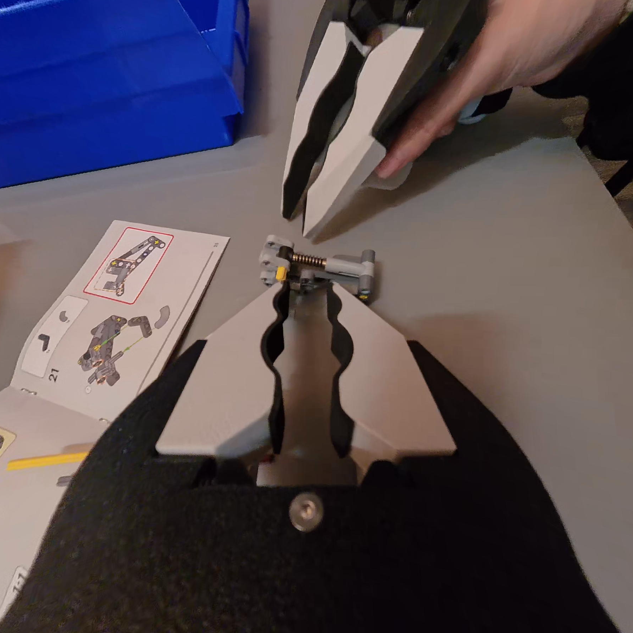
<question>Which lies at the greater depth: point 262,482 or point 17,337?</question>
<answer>point 17,337</answer>
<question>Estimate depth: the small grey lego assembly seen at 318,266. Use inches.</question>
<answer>6.0 inches</answer>
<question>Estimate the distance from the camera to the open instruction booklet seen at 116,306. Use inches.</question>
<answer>7.4 inches</answer>
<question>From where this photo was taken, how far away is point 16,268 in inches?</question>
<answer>8.5 inches</answer>
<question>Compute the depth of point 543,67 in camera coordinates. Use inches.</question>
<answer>5.8 inches</answer>
